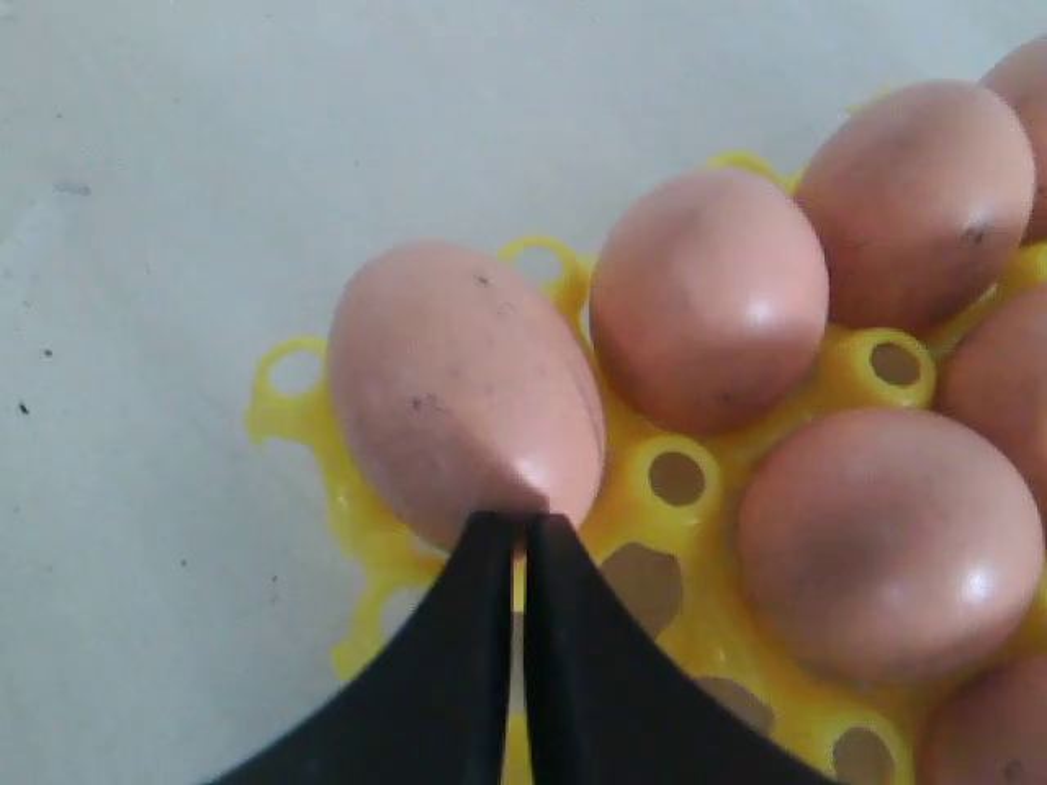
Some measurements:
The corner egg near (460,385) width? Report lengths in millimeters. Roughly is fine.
42
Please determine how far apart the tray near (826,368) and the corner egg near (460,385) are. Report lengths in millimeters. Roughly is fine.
73
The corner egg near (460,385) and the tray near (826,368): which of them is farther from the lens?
tray
